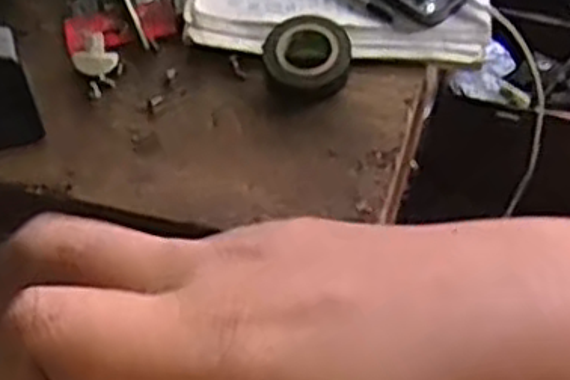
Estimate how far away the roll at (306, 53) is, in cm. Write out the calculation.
Opposite edges: (261, 58), (352, 58)
Real size ≈ 6.3 cm
Apparent size = 352 - 261 = 91 px
Focal length ≈ 910 px
Depth = focal length × real size / apparent size = 910 × 6.3 / 91 = 63.0 cm
